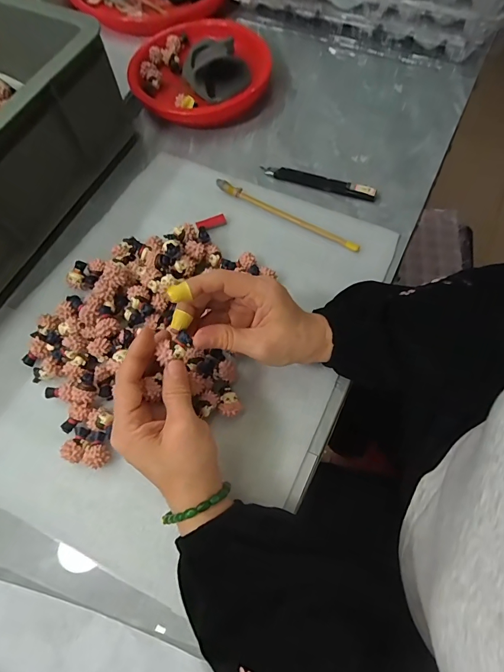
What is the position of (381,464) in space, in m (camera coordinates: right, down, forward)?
(0.192, 0.189, 0.535)

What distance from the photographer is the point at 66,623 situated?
295 millimetres

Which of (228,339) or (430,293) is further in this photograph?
(430,293)

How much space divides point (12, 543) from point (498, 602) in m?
0.354

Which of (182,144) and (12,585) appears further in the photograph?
(182,144)

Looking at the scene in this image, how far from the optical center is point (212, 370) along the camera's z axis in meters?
0.349

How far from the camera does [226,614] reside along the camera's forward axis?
25.0cm

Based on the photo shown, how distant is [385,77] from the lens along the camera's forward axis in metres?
0.552

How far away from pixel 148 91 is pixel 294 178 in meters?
0.230

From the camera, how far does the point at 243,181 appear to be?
454 millimetres

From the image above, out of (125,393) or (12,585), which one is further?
(12,585)

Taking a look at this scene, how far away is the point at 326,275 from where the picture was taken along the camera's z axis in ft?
1.276

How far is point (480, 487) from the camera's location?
0.792 feet

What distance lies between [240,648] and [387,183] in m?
0.460

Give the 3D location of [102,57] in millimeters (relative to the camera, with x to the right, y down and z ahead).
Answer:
(-158, -299, 419)

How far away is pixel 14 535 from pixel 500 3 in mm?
773

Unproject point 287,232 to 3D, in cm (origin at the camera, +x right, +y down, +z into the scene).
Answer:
(4.2, -11.5, 41.5)

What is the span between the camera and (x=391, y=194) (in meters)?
0.429

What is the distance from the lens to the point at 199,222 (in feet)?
1.413

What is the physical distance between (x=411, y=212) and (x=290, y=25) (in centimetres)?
37.9

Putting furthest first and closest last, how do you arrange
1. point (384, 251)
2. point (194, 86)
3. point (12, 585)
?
point (194, 86)
point (384, 251)
point (12, 585)

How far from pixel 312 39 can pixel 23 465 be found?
670 mm

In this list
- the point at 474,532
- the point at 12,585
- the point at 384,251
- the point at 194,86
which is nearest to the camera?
the point at 474,532
